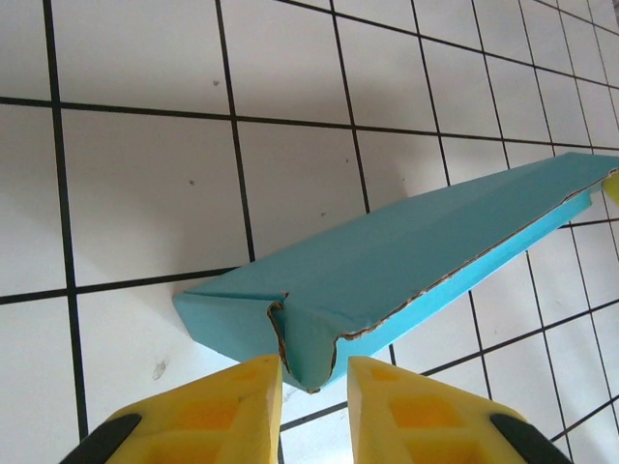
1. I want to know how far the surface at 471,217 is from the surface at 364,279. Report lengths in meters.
0.064
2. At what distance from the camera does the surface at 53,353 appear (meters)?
0.185
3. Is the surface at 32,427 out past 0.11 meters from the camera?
yes
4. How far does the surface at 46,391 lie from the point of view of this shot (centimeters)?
18.1
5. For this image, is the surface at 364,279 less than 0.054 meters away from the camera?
no
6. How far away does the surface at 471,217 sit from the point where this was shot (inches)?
6.1
